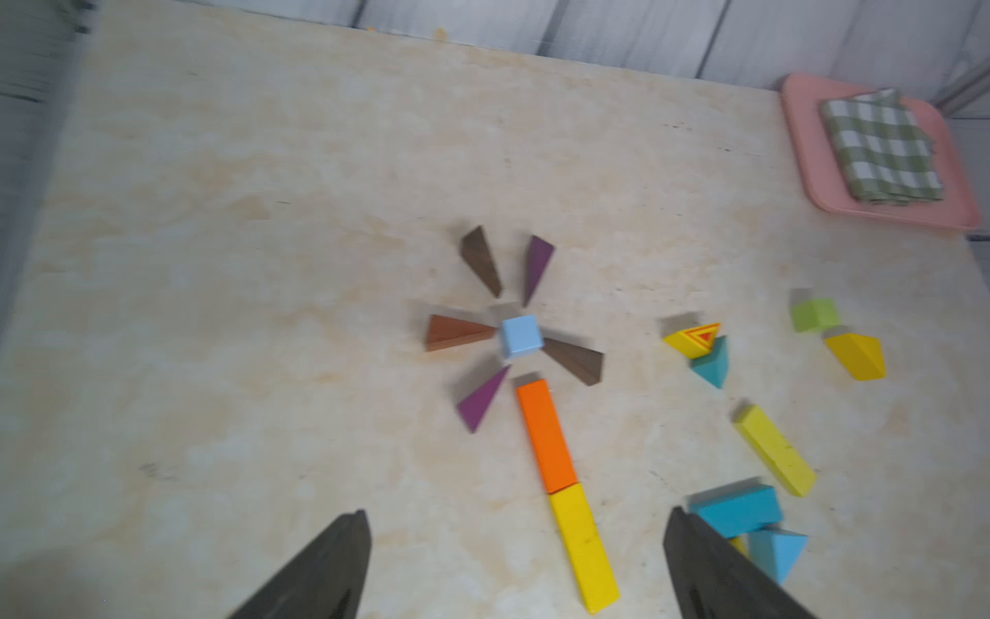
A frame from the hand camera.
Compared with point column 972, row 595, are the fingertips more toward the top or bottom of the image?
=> Top.
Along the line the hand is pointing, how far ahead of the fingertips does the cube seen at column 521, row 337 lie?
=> 20.8 cm.
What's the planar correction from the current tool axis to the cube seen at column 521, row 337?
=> Right: 1.3 cm, then down: 5.7 cm.
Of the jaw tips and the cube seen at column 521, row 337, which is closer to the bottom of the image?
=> The jaw tips.
